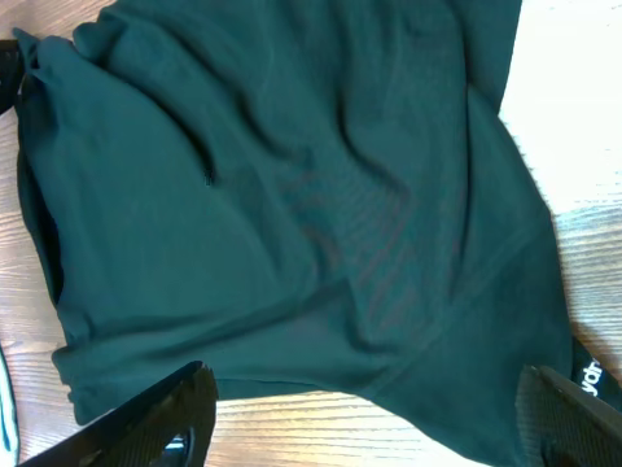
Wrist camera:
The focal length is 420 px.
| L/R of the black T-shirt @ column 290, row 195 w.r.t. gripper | Left |
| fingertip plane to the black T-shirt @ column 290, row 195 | 23cm |
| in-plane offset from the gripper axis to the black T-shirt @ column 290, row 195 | Left 6cm, down 4cm |
